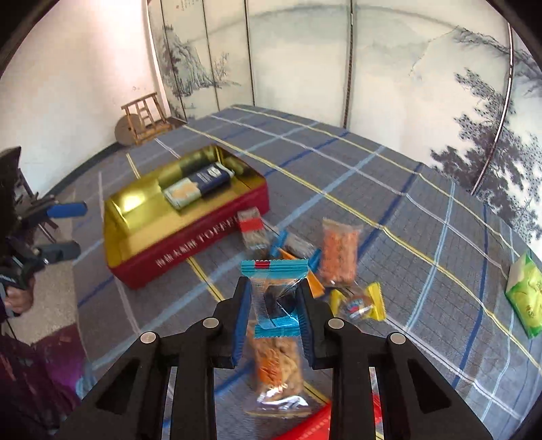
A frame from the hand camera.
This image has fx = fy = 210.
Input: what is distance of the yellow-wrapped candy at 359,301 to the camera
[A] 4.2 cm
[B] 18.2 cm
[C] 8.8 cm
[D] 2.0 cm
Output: [B] 18.2 cm
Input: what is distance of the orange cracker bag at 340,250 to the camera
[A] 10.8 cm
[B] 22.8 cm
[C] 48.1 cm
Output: [B] 22.8 cm
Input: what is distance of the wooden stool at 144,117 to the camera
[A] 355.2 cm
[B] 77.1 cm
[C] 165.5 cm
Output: [C] 165.5 cm
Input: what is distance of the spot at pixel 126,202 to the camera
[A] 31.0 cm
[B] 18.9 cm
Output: [A] 31.0 cm
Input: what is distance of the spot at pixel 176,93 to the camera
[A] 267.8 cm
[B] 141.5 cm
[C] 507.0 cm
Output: [B] 141.5 cm
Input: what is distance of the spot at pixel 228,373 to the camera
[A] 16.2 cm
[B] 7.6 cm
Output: [A] 16.2 cm
